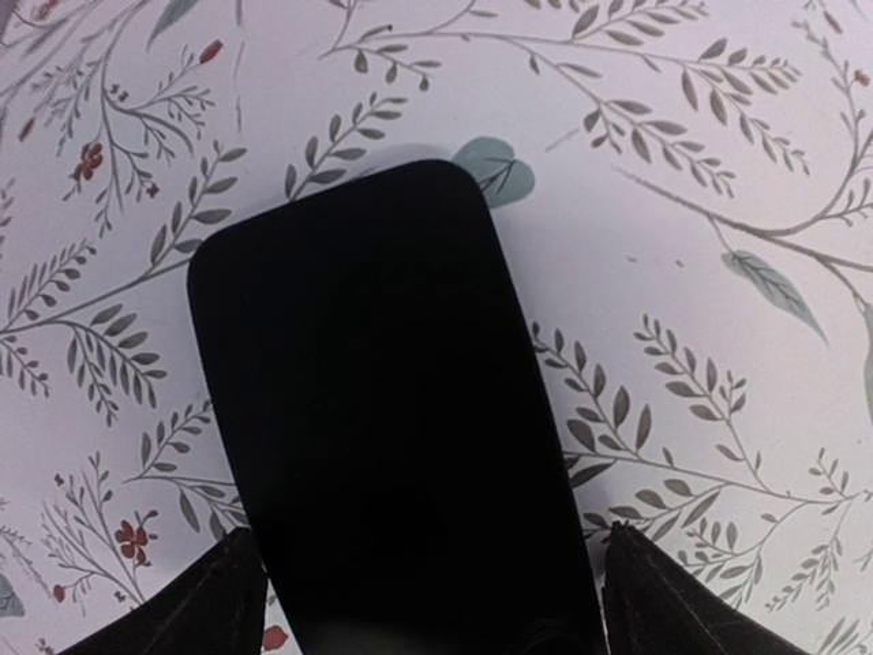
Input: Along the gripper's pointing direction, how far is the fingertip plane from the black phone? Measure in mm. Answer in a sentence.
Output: The forward distance from the fingertips along the approach axis to the black phone is 12 millimeters.
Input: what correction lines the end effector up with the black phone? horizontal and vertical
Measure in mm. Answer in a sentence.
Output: To aim the arm at the black phone, jog it 10 millimeters left and 29 millimeters up.
